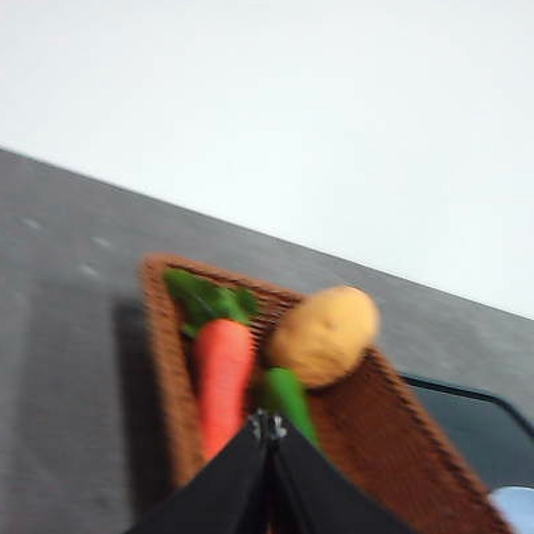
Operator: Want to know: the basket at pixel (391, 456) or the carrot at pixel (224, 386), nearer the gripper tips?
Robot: the carrot
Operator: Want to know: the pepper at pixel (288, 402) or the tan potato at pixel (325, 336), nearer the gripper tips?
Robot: the pepper
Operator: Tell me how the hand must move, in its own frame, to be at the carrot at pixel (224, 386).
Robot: left: 2.7 cm, down: 9.8 cm, forward: 20.9 cm
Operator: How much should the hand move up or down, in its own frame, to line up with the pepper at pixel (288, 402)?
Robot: down: 11.6 cm
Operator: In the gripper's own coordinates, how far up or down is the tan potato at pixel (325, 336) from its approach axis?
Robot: down: 9.8 cm
